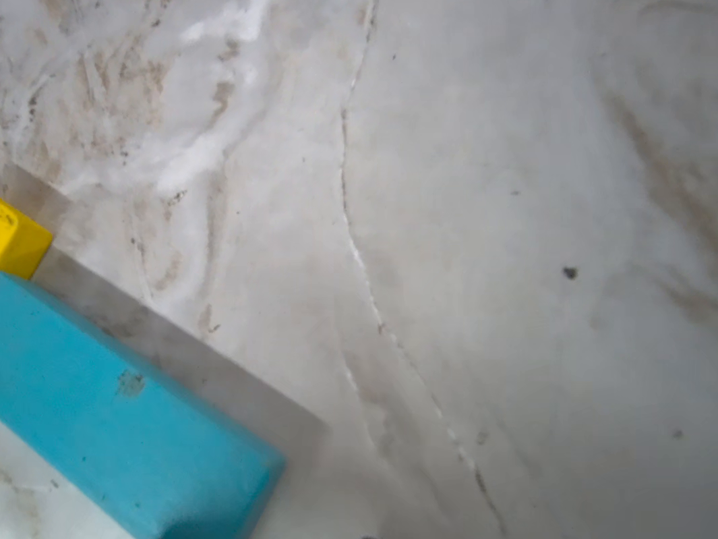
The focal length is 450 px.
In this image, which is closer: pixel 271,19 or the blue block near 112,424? blue block near 112,424
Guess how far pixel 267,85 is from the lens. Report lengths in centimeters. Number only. 13.0
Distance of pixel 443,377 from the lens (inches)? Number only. 4.2
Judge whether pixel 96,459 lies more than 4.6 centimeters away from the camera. Yes.
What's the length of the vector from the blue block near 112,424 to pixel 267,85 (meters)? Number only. 0.094
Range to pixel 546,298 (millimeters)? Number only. 111
